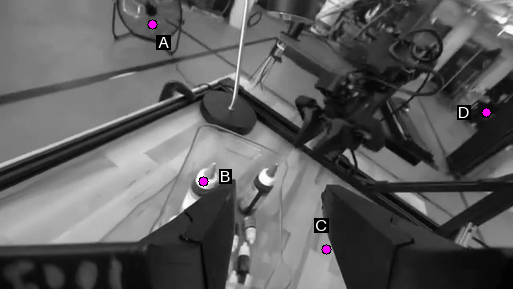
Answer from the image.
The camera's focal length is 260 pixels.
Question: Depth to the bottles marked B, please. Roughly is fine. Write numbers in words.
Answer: Fourteen inches.

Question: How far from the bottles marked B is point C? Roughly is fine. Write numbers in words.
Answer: Twelve inches.

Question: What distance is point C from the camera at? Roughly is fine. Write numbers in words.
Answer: Twenty-one inches.

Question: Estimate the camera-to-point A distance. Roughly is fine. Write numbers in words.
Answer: Ninety-nine inches.

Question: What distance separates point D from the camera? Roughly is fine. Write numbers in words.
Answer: One hundred forty-seven inches.

